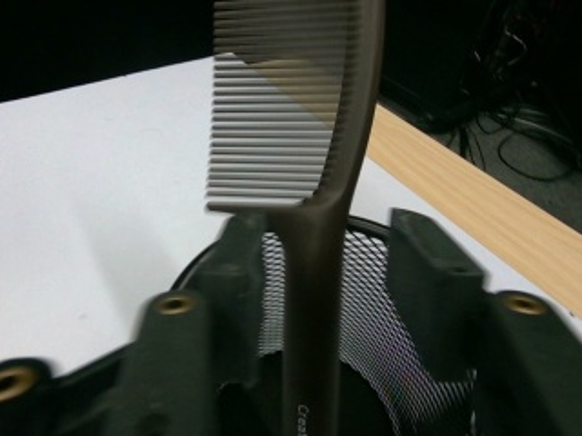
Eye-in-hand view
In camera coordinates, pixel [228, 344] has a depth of 0.076 m.
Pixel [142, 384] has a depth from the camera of 0.051 m.
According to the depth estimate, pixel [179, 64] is 0.418 m from the camera.
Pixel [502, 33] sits 1.430 m from the camera.
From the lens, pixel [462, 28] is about 1.286 m away.
